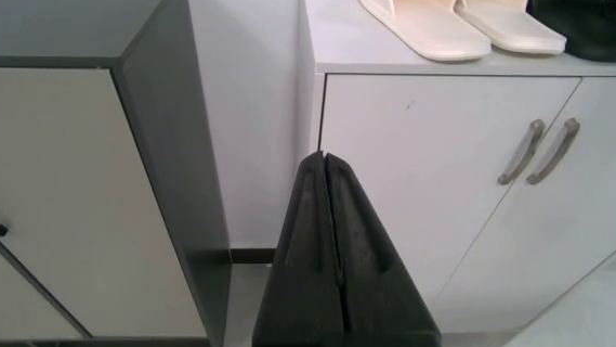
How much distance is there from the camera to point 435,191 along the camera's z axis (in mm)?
404

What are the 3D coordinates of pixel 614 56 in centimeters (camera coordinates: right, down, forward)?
(25.9, -9.8, 30.6)

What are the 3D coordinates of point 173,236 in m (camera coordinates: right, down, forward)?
(-0.172, 0.081, 0.443)

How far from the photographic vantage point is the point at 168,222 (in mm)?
424

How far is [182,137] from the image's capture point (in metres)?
0.461

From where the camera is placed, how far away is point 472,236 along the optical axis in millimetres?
472

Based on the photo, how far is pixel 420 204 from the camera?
41.9cm

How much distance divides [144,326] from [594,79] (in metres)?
0.716

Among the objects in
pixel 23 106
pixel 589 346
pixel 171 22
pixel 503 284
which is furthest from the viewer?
pixel 589 346

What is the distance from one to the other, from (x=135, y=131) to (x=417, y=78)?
0.856ft

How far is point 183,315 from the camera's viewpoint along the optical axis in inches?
23.24

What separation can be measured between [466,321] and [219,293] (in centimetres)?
49.0

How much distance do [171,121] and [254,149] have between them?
25.6 centimetres

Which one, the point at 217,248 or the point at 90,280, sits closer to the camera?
the point at 90,280

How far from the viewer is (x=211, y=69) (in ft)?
1.819

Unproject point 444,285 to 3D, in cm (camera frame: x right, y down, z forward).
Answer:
(21.6, 17.8, 56.2)

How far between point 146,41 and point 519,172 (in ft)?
1.327

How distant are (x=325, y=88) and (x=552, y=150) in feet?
0.810

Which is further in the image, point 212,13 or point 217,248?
point 217,248

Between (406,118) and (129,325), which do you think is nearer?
(406,118)

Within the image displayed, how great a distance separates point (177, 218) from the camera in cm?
44.2

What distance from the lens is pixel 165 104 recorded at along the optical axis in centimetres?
39.4

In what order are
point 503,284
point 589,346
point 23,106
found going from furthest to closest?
point 589,346, point 503,284, point 23,106
